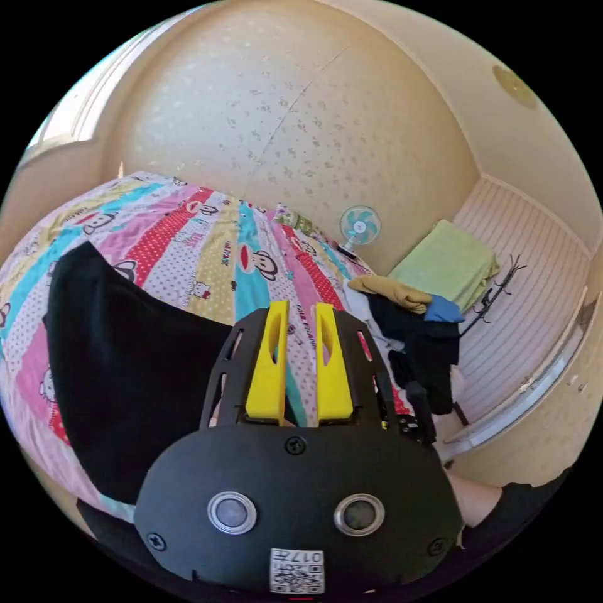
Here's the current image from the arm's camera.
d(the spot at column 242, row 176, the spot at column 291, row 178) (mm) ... 420
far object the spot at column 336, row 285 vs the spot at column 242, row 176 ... spot at column 242, row 176
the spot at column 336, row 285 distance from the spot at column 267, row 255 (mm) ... 377
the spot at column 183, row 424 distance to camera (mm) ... 197
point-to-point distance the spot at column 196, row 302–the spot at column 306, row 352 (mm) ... 309
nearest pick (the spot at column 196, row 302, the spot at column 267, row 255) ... spot at column 196, row 302
